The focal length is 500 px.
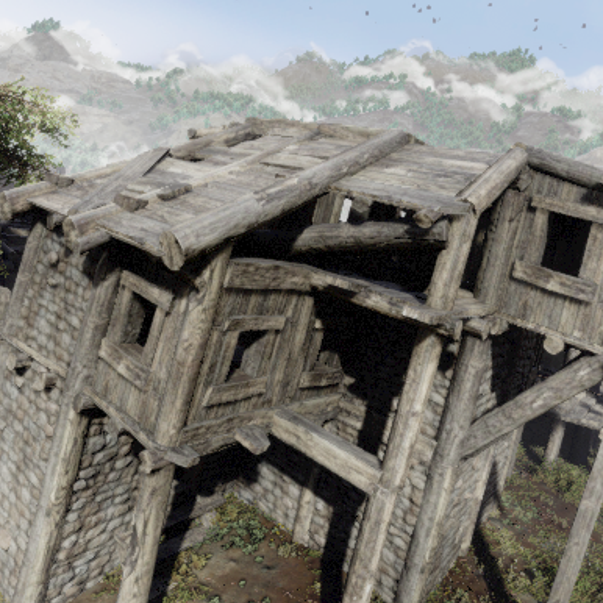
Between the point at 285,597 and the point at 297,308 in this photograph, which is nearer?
the point at 297,308

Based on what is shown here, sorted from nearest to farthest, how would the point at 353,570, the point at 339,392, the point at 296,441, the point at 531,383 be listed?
the point at 353,570
the point at 296,441
the point at 339,392
the point at 531,383

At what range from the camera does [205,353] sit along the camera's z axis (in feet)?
24.8

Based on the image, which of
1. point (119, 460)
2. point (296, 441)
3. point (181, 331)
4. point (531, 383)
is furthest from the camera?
point (531, 383)

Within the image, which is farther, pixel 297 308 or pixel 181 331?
pixel 297 308

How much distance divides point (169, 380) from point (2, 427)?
4867 mm

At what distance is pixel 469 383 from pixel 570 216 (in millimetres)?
3478

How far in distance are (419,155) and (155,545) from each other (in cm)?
809

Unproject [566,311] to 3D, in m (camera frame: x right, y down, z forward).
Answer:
(4.55, 0.14, 8.80)

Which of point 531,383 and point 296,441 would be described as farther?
point 531,383

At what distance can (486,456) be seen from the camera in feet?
38.8

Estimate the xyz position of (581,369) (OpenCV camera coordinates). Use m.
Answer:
(4.67, 1.10, 8.59)

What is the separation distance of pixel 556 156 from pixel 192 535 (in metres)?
10.6

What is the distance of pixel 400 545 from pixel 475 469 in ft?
8.16

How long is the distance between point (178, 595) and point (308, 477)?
3.43 metres

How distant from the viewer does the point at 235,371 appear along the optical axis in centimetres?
880

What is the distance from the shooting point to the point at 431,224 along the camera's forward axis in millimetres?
7296

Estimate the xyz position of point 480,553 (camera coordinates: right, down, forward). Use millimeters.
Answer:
(4212, 5921, 12430)

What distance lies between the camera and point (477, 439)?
9.61 m

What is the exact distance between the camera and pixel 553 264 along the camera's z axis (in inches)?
509

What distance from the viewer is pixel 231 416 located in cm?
848

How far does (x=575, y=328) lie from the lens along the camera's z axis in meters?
8.73

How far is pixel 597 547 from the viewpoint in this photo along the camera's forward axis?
13.7 m
